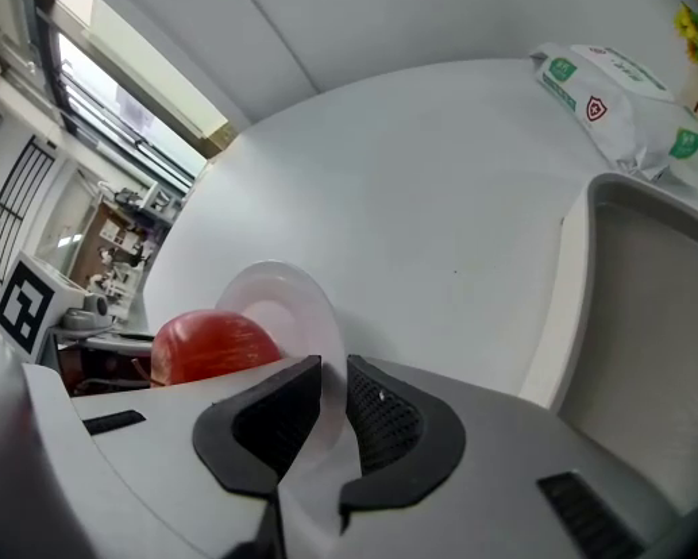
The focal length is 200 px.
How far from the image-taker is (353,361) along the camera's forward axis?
0.340 ft

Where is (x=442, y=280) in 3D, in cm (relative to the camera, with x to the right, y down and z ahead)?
(5.5, 0.1, 11.7)

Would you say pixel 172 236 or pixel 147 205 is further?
pixel 147 205

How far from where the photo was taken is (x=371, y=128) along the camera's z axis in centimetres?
20.4

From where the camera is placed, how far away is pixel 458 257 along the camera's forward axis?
117 mm

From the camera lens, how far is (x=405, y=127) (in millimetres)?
180

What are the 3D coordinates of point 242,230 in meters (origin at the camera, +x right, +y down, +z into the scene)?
(-0.140, -0.063, 0.242)

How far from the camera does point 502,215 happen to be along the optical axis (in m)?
0.112

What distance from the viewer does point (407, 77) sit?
0.225 m

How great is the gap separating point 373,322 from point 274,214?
17.3 cm

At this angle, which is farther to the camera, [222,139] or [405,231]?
[222,139]

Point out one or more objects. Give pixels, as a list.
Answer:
- apple [212,344]

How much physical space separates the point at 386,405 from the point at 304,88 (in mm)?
641

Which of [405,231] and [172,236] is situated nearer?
[405,231]

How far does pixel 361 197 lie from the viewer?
0.169 metres

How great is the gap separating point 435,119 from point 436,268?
0.543 ft

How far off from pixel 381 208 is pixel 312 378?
5.06 inches

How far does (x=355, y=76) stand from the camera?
1.101 feet
